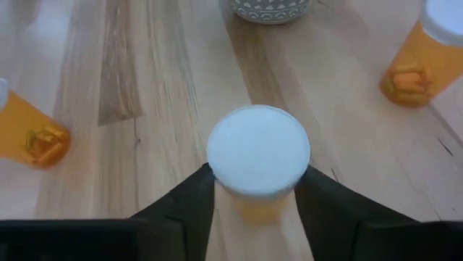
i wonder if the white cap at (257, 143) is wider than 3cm yes
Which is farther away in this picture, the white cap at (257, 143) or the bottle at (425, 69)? the bottle
